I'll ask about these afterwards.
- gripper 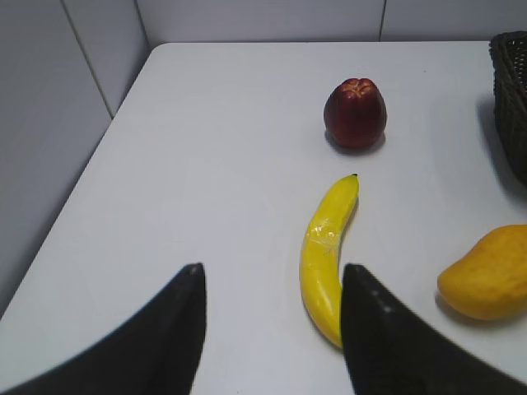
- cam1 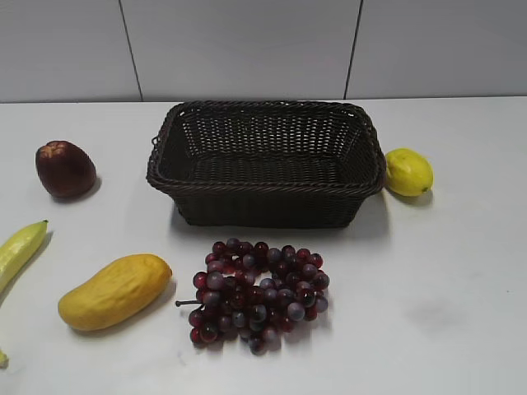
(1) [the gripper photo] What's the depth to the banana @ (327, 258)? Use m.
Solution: 0.377 m
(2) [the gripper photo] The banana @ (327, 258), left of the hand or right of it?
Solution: right
